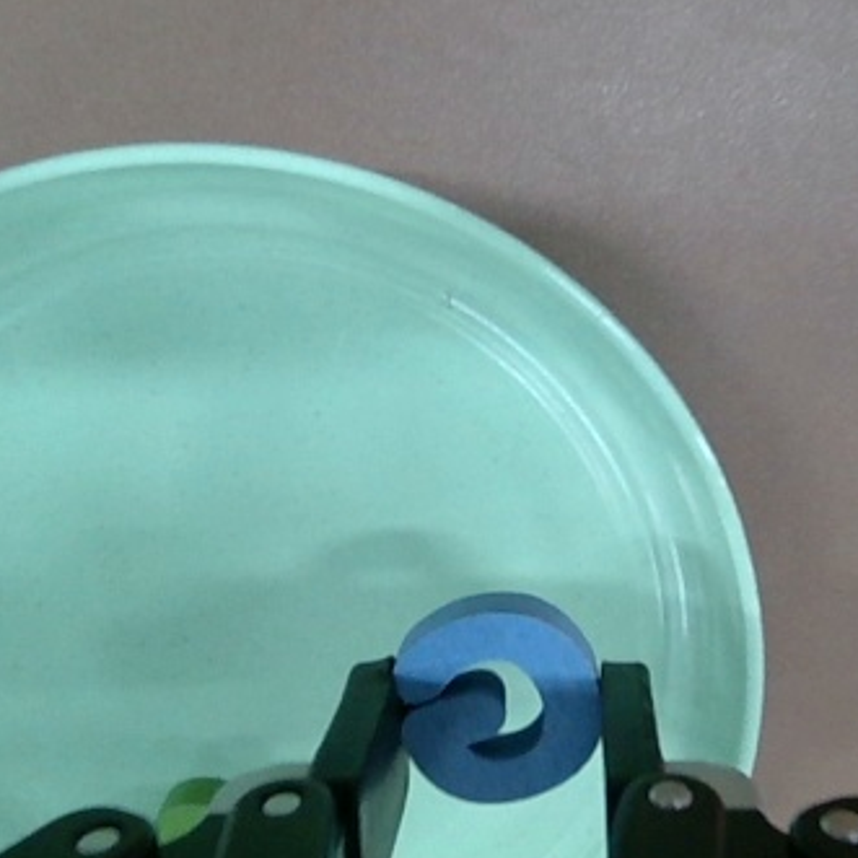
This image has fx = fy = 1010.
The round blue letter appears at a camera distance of one hundred forty-nine millimetres.
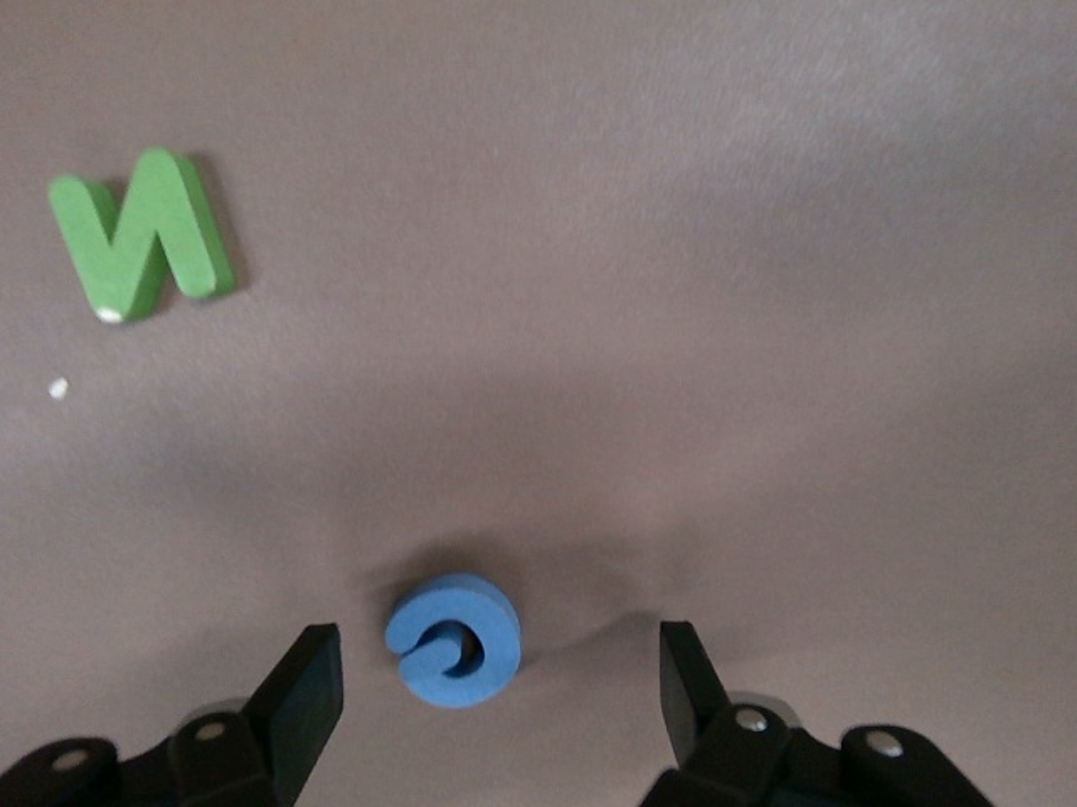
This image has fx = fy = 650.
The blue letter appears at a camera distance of one hundred fifty-two millimetres.
